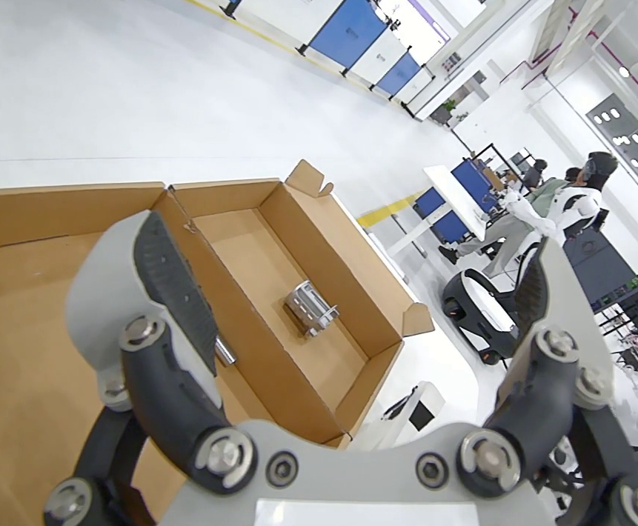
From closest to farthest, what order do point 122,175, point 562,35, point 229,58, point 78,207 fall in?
point 78,207 → point 122,175 → point 229,58 → point 562,35

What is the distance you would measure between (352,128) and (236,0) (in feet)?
5.432

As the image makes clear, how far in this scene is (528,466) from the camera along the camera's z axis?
2.54 inches

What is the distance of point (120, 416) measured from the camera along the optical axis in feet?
0.294

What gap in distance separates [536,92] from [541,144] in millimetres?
926

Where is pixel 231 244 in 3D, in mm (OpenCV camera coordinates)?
(-119, -25, 498)

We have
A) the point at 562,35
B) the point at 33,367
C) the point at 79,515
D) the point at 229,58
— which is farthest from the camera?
the point at 562,35

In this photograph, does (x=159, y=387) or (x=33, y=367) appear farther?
(x=33, y=367)

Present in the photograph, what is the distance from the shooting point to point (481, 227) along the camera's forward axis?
2.266 meters

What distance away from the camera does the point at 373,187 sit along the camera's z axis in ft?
10.373

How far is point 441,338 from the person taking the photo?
792mm

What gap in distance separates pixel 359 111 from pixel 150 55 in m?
3.052

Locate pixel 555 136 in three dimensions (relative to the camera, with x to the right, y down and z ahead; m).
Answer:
(4.112, -2.176, 5.542)

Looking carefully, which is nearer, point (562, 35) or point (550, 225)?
point (550, 225)

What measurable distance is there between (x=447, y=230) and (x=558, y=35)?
494.7 cm

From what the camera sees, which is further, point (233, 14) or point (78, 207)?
point (233, 14)

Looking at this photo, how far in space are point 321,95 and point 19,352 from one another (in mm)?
3960

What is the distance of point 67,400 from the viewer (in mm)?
279

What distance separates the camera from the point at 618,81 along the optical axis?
198.64 inches

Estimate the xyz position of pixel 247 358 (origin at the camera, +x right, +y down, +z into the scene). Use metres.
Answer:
(-0.073, 0.098, 0.385)

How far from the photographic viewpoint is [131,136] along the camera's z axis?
147.9cm

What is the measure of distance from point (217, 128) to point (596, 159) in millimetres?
2396

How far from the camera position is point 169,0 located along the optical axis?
249.0 cm
